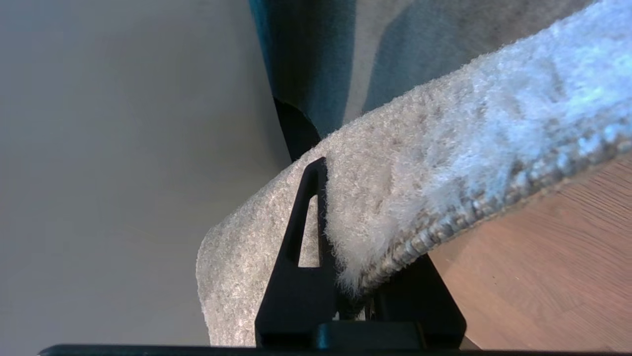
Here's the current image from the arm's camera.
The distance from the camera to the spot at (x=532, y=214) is 29 cm.
